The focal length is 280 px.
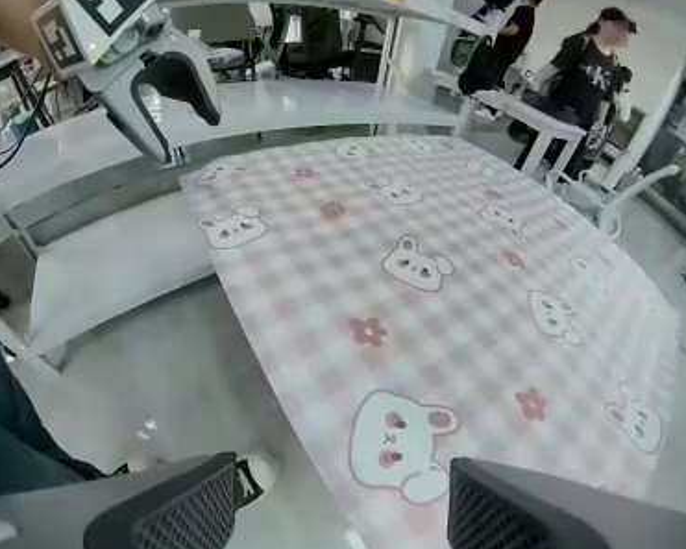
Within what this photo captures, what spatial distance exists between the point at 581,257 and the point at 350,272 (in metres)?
0.43

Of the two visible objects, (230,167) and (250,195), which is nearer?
(250,195)

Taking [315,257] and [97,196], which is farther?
[97,196]

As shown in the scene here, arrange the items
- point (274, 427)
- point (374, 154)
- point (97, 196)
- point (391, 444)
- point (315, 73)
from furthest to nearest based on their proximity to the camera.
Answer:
point (315, 73) > point (97, 196) > point (274, 427) > point (374, 154) > point (391, 444)

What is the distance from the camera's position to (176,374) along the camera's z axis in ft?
2.78

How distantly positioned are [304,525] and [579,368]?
0.76 m

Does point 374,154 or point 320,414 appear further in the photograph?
point 374,154

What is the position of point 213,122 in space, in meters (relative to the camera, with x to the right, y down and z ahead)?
(-0.142, -0.173, 0.288)

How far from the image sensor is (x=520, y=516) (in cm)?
4.2

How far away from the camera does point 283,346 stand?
0.23m

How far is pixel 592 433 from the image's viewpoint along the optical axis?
0.19 m

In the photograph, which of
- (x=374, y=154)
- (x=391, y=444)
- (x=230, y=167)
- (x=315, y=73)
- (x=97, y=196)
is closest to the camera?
(x=391, y=444)

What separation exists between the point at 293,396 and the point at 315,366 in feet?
0.10

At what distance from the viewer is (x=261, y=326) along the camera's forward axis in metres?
0.24

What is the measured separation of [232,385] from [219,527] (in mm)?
897

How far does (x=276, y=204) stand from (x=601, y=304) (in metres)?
0.50

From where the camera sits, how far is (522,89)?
1208 mm

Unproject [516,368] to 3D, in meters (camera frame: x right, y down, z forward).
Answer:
(0.172, 0.088, 0.238)

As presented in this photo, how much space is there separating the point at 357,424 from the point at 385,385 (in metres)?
0.04

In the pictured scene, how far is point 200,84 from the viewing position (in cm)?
26.1

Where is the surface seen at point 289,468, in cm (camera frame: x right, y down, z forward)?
(-16.0, 55.7, 68.2)

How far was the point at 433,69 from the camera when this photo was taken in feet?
4.65

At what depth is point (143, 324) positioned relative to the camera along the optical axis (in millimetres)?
967
